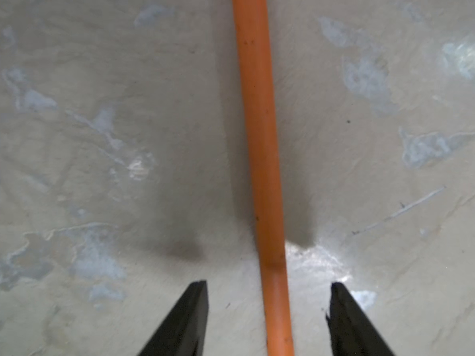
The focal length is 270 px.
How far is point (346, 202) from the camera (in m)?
0.11
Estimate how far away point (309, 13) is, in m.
0.09
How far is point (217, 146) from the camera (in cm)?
9.7
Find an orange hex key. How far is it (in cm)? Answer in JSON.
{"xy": [254, 102], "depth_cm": 8.5}
